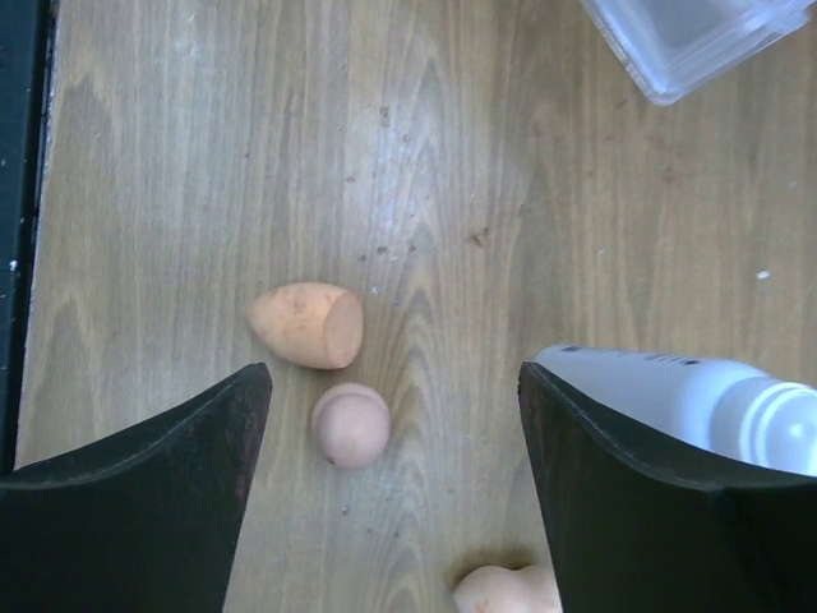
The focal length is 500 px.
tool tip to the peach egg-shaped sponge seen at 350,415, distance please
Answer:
74 millimeters.
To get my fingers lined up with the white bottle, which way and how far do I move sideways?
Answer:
Right: 101 millimeters.
